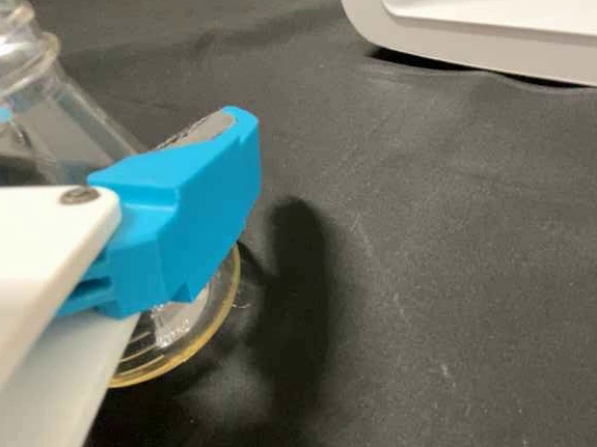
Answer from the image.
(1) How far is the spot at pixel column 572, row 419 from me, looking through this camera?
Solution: It's about 13.4 centimeters away.
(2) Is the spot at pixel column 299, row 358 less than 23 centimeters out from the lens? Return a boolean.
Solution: True
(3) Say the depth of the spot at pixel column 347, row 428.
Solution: Its depth is about 14.4 centimeters.
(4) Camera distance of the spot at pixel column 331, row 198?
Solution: The spot at pixel column 331, row 198 sits about 21.8 centimeters away.
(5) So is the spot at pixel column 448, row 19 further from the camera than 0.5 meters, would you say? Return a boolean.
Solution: False
